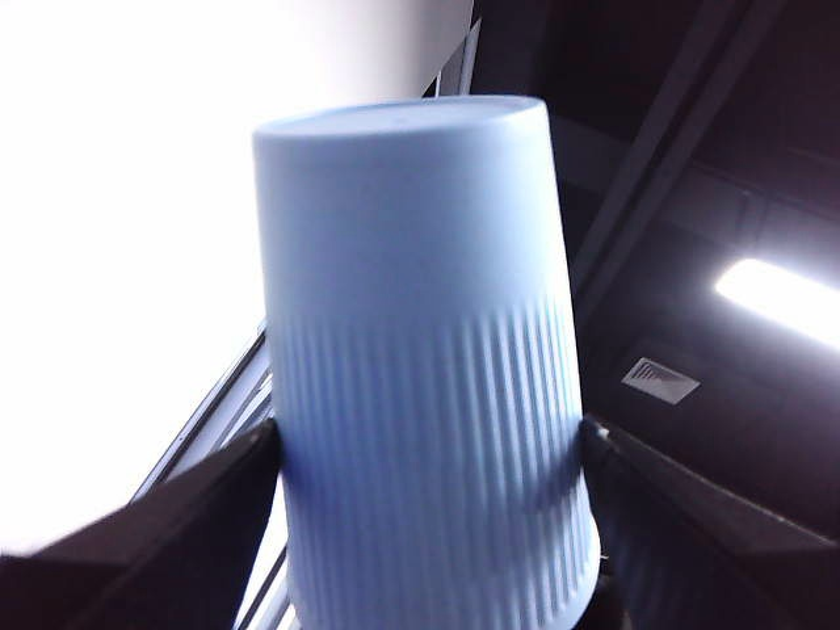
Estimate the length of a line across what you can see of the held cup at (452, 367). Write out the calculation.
Real span: about 6.2 cm
Opposite edges: (272, 384), (575, 357)
Apparent span = sqrt((575 - 272)^2 + (384 - 357)^2) = 304 px
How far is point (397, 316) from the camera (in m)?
0.10
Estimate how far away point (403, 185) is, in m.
0.09
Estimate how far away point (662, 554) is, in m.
0.10
